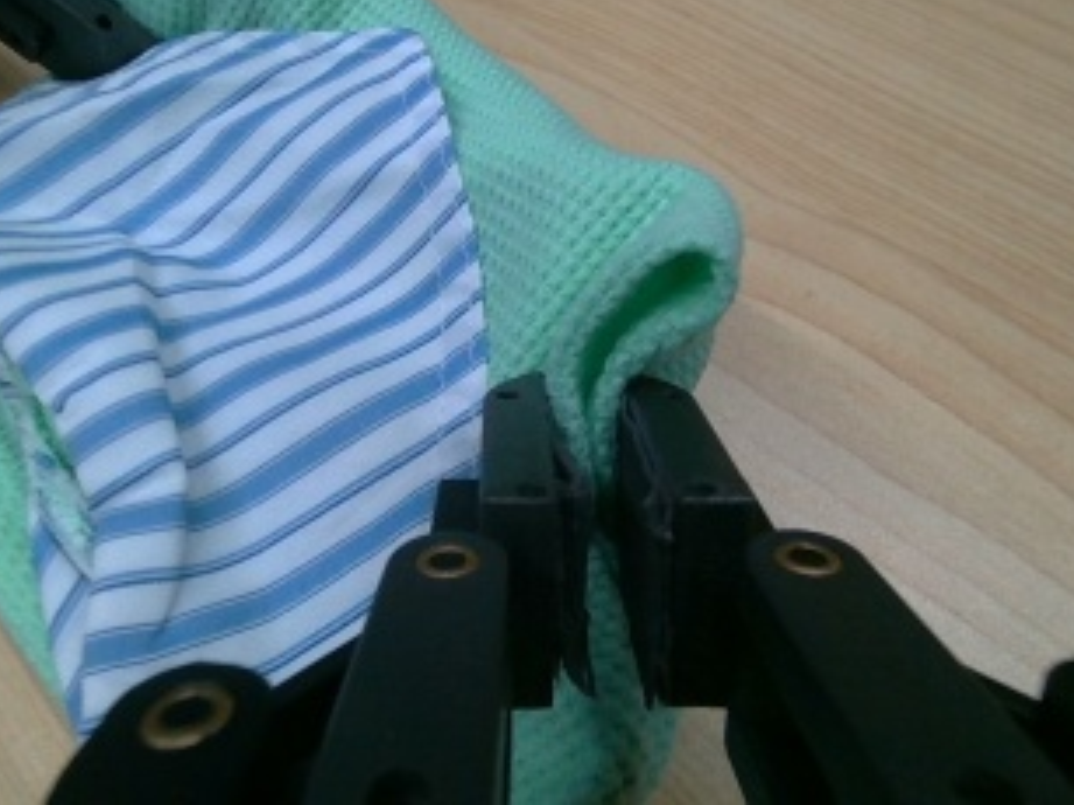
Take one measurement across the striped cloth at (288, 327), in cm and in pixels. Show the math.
Physical size ~ 7.1 cm
Edges: (25, 439), (476, 248)
Size in pixels = sqrt((476 - 25)**2 + (439 - 248)**2) = 490 px
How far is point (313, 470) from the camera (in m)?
0.11
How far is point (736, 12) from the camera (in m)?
0.19
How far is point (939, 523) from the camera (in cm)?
12.5
